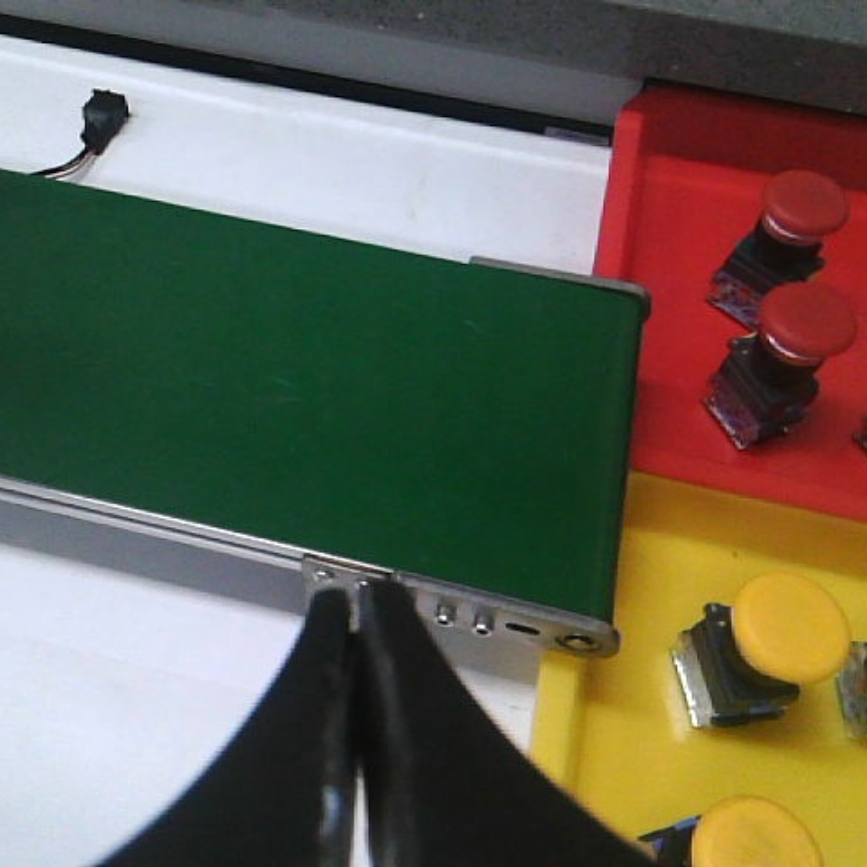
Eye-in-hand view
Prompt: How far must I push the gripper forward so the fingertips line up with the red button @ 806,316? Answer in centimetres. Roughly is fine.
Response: 26cm

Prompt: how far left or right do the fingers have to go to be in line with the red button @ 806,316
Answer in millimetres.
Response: 178mm right

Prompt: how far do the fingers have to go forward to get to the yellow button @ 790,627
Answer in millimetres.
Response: 153mm

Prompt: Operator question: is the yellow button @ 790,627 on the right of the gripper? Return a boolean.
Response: True

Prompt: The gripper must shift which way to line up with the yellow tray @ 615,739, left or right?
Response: Right

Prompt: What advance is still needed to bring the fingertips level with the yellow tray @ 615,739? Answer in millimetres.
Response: 183mm

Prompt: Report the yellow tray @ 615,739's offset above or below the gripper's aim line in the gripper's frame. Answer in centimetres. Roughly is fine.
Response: 17cm down

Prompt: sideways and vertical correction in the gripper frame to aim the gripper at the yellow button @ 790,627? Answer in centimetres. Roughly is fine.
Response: 14cm right, 10cm down

